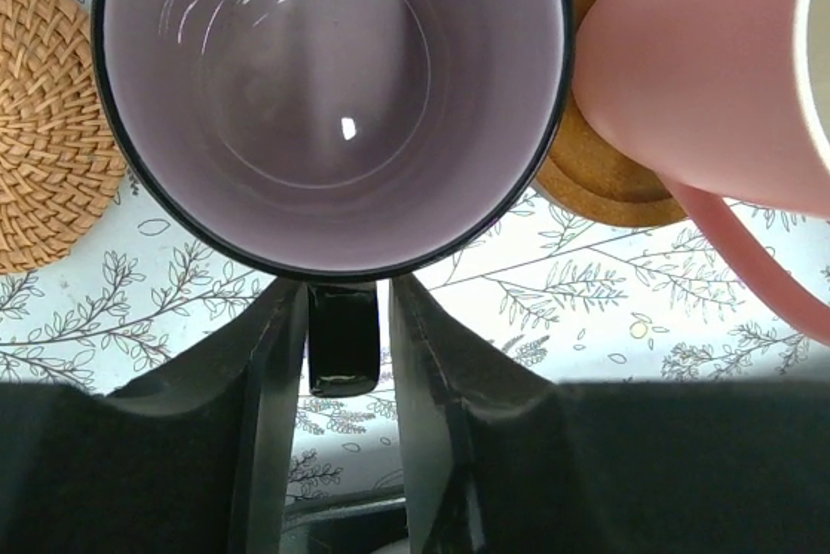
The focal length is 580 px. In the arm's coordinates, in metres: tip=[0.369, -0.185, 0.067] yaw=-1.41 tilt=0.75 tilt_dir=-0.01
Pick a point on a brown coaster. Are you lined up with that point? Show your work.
Brown coaster: pixel (585, 174)
Where the gripper would land if lowered straight down: (345, 277)
Offset right in the picture: about 0.093 m
Offset up in the picture: about 0.022 m
Picture right, in the arm's axes = (cos(yaw), sin(yaw)) = (cos(-1.41), sin(-1.41)) = (0.160, -0.987)
Picture up, in the arm's axes = (-sin(yaw), cos(yaw)) = (0.987, 0.160)
Move = offset right * picture right + offset up * picture up = 0.093 * (0.160, -0.987) + 0.022 * (0.987, 0.160) = (0.037, -0.088) m
Target = tip + move = (0.369, -0.185) + (0.037, -0.088) = (0.406, -0.273) m
Distance to move = sqrt(0.037^2 + (-0.088)^2) = 0.095 m
Lined up (within 0.02 m)? 0.095 >= 0.02, so no
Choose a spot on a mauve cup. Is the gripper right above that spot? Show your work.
Mauve cup: pixel (331, 33)
Where the gripper would land if lowered straight down: (345, 277)
Offset right in the picture: about -0.001 m
Offset up in the picture: about 0.064 m
Picture right, in the arm's axes = (cos(yaw), sin(yaw)) = (cos(-1.41), sin(-1.41)) = (0.160, -0.987)
Picture up, in the arm's axes = (-sin(yaw), cos(yaw)) = (0.987, 0.160)
Move = offset right * picture right + offset up * picture up = -0.001 * (0.160, -0.987) + 0.064 * (0.987, 0.160) = (0.063, 0.011) m
Target = tip + move = (0.369, -0.185) + (0.063, 0.011) = (0.432, -0.174) m
Distance to move = sqrt(0.063^2 + 0.011^2) = 0.064 m
Lined up (within 0.02 m)? 0.064 >= 0.02, so no
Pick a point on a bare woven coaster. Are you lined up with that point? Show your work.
Bare woven coaster: pixel (2, 161)
Where the gripper would land if lowered straight down: (345, 277)
Offset right in the picture: about -0.102 m
Offset up in the picture: about 0.028 m
Picture right, in the arm's axes = (cos(yaw), sin(yaw)) = (cos(-1.41), sin(-1.41)) = (0.160, -0.987)
Picture up, in the arm's axes = (-sin(yaw), cos(yaw)) = (0.987, 0.160)
Move = offset right * picture right + offset up * picture up = -0.102 * (0.160, -0.987) + 0.028 * (0.987, 0.160) = (0.011, 0.105) m
Target = tip + move = (0.369, -0.185) + (0.011, 0.105) = (0.380, -0.080) m
Distance to move = sqrt(0.011^2 + 0.105^2) = 0.106 m
Lined up (within 0.02 m)? 0.106 >= 0.02, so no
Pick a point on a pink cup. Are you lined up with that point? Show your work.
Pink cup: pixel (704, 70)
Where the gripper would land if lowered straight down: (345, 277)
Offset right in the picture: about 0.072 m
Offset up in the picture: about 0.051 m
Picture right, in the arm's axes = (cos(yaw), sin(yaw)) = (cos(-1.41), sin(-1.41)) = (0.160, -0.987)
Picture up, in the arm's axes = (-sin(yaw), cos(yaw)) = (0.987, 0.160)
Move = offset right * picture right + offset up * picture up = 0.072 * (0.160, -0.987) + 0.051 * (0.987, 0.160) = (0.062, -0.063) m
Target = tip + move = (0.369, -0.185) + (0.062, -0.063) = (0.431, -0.248) m
Distance to move = sqrt(0.062^2 + (-0.063)^2) = 0.088 m
Lined up (within 0.02 m)? 0.088 >= 0.02, so no
